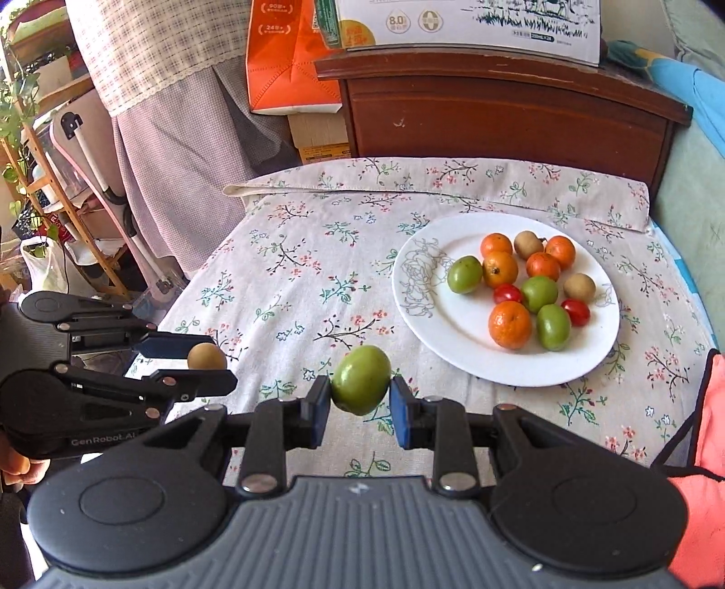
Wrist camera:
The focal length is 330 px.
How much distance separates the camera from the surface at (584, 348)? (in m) 0.212 m
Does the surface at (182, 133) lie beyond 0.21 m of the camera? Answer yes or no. yes
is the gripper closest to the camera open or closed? it's partly open, with its jaws on either side of a green fruit.
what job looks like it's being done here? it looks like small fruits are being moved between the table and the plate.
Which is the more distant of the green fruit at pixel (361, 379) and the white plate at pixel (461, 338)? the white plate
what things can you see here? plate, small fruits, floral tablecloth, two grippers, wooden furniture, orange bag, potted plant
